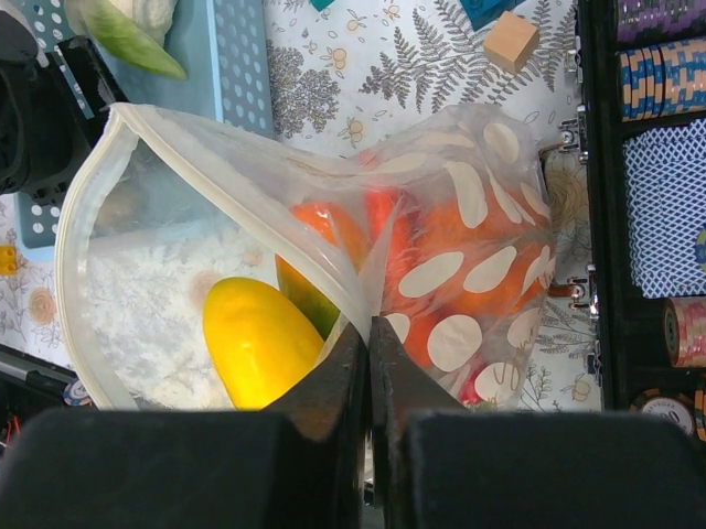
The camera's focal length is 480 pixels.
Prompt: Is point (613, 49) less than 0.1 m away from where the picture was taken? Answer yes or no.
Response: No

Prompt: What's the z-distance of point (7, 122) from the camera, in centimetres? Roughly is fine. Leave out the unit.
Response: 25

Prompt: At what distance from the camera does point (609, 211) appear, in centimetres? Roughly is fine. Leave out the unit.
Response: 27

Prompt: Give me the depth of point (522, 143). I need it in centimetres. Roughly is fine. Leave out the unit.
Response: 28

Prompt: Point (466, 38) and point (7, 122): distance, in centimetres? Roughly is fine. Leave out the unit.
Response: 29

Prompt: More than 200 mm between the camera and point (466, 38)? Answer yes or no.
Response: Yes

